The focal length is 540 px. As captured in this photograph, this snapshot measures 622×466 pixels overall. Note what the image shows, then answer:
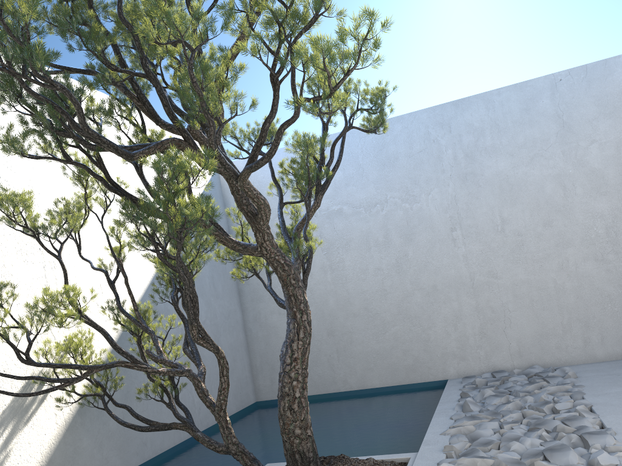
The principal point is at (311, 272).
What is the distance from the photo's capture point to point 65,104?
7.50ft

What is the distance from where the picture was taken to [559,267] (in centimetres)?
508

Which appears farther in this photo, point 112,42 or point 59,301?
point 59,301

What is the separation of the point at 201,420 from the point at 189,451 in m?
0.53

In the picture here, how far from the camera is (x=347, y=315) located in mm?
5744

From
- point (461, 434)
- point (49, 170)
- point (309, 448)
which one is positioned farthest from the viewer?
point (49, 170)

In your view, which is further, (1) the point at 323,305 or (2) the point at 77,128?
(1) the point at 323,305

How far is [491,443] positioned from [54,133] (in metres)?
2.73

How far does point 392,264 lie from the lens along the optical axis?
5.59 m

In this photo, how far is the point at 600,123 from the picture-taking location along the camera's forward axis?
4978mm

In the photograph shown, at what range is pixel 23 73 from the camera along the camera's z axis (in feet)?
6.43

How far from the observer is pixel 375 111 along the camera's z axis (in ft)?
11.2

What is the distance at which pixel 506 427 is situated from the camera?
11.0 ft

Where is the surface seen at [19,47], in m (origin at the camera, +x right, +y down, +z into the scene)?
(-1.06, -0.82, 1.95)

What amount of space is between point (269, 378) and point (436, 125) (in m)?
3.25

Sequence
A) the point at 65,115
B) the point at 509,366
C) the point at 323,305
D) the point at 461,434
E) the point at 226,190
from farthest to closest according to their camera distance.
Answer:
1. the point at 226,190
2. the point at 323,305
3. the point at 509,366
4. the point at 461,434
5. the point at 65,115

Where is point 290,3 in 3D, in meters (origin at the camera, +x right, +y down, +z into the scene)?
(-0.07, -0.95, 1.91)

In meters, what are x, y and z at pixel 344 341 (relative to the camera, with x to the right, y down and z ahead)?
(0.36, 0.74, 5.75)

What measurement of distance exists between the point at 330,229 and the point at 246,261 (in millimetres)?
2109

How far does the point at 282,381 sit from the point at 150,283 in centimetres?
229

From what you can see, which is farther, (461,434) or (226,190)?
(226,190)

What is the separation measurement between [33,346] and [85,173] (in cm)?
113

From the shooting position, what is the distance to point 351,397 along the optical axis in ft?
18.3
